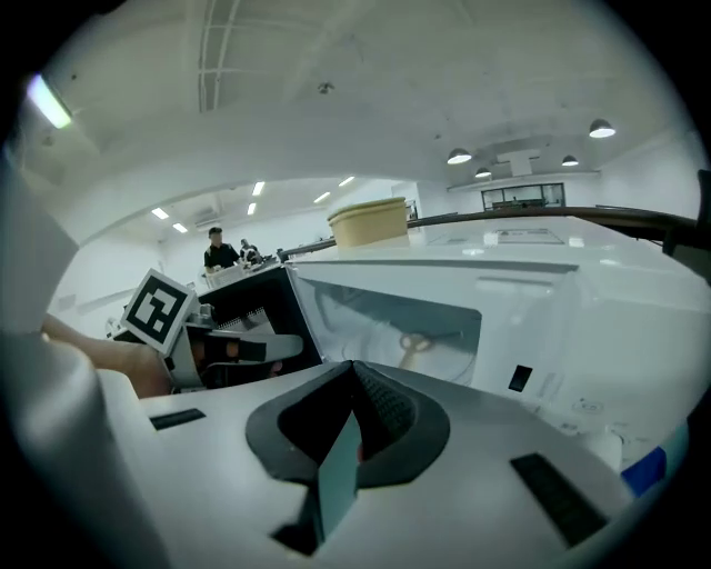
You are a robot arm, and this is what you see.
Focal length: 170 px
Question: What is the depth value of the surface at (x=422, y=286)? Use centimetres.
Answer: approximately 11.1 cm

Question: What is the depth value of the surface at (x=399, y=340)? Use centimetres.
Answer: approximately 33.3 cm

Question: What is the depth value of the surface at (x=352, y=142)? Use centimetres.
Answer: approximately 270.7 cm

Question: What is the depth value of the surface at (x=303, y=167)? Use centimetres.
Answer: approximately 251.0 cm

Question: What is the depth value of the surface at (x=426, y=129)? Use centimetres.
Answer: approximately 283.4 cm

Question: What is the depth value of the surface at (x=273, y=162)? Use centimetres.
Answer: approximately 218.2 cm

